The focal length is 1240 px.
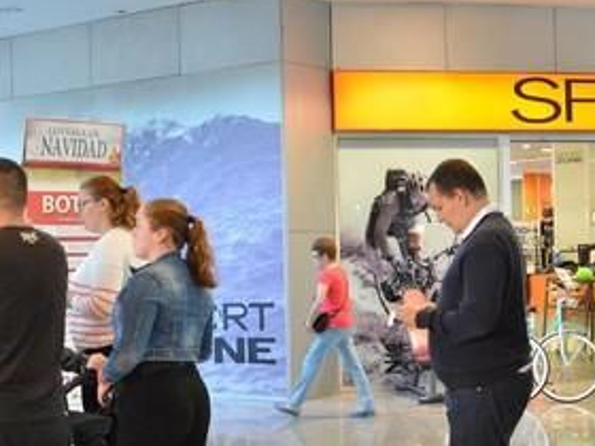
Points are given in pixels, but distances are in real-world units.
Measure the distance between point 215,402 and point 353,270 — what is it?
1.82 m

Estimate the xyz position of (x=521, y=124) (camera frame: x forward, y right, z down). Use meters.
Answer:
(12.07, 2.13, -0.94)

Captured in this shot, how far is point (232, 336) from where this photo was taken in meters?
11.2

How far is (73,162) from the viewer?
274 inches

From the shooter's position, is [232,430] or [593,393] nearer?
[232,430]

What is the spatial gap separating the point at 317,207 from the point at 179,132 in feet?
4.86

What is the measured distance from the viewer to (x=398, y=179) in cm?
1185

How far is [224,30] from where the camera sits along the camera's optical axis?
11.3 meters

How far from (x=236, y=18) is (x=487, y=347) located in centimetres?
751

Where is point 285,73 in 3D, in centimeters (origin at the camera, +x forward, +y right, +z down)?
(1103, -11, -132)

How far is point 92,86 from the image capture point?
1212cm

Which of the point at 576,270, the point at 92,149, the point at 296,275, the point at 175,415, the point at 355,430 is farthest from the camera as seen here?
the point at 576,270

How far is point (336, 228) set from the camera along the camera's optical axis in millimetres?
11591

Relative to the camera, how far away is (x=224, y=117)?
11.3 metres

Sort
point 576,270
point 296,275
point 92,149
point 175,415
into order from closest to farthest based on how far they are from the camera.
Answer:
1. point 175,415
2. point 92,149
3. point 296,275
4. point 576,270

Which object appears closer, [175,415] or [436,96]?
[175,415]

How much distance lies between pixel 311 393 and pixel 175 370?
6.99 meters

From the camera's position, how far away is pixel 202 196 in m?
11.4

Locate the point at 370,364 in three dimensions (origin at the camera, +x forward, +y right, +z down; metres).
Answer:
(11.48, 0.68, 1.31)

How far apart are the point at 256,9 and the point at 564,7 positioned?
126 inches

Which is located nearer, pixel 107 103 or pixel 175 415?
pixel 175 415

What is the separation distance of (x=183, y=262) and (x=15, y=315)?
723 millimetres

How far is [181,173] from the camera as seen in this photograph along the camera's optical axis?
1153cm
